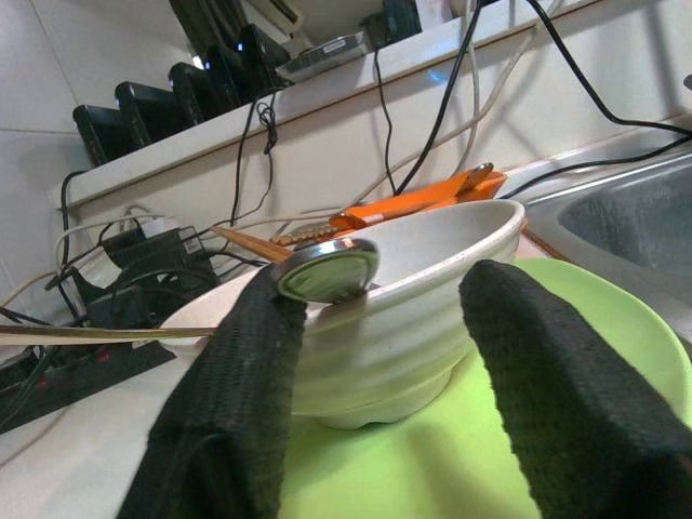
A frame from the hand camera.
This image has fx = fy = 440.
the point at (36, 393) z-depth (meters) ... 0.397
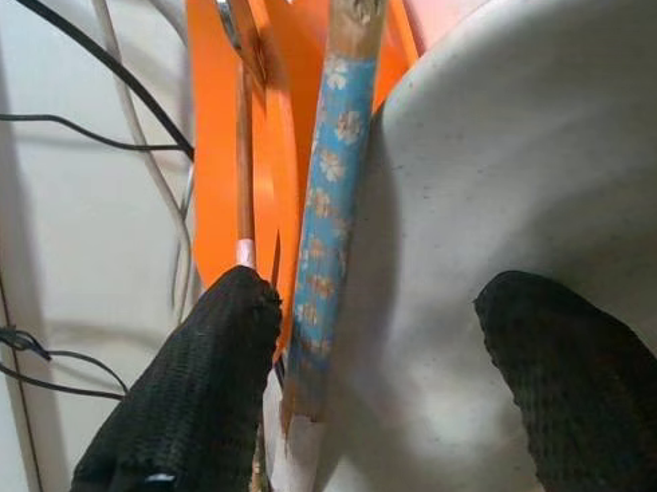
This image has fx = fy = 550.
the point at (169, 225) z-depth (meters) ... 0.482
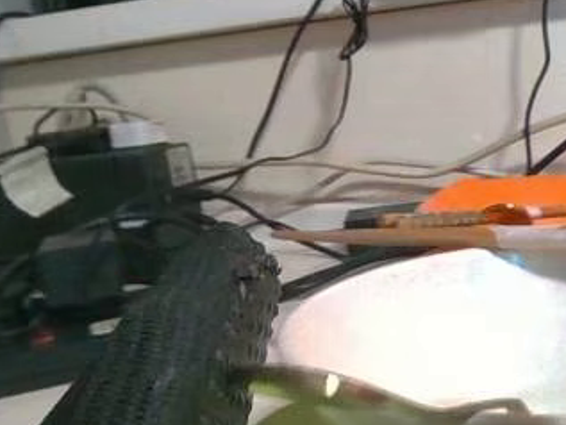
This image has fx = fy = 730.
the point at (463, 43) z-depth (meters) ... 0.624
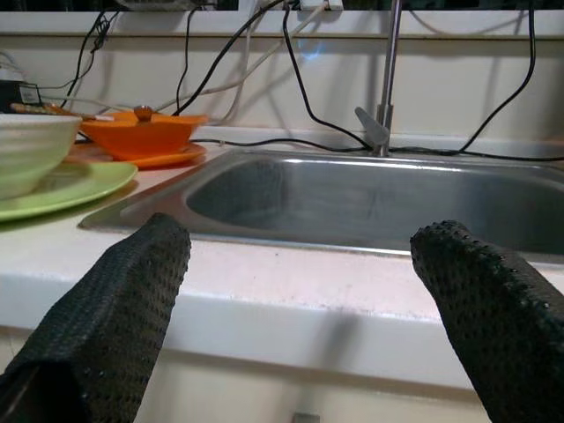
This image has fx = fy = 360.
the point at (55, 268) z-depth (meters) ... 0.209
